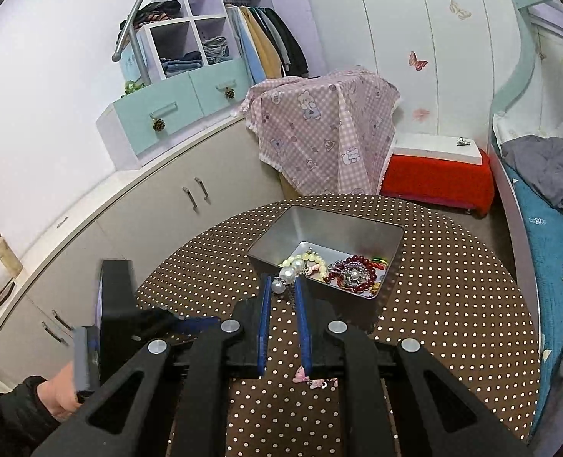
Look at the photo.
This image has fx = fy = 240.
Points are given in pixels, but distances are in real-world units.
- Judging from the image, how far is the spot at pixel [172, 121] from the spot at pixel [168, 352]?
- Roughly 99.3 centimetres.
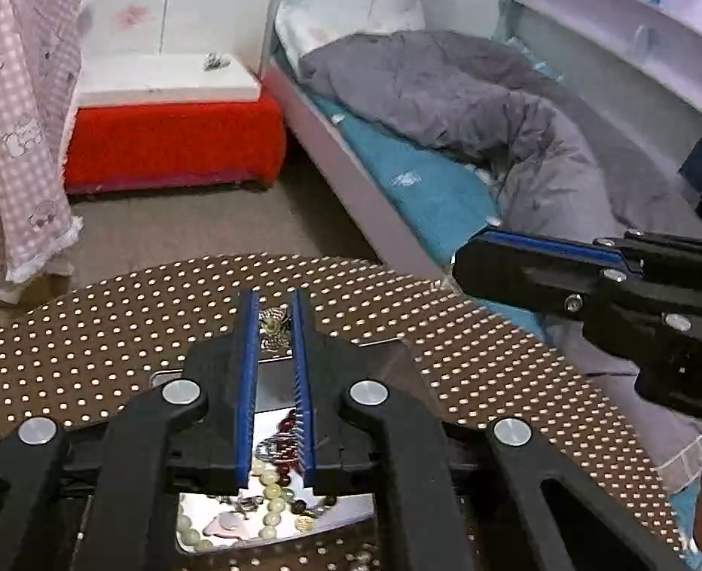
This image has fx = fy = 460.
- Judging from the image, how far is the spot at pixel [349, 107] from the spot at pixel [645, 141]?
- Roughly 116.4 centimetres.
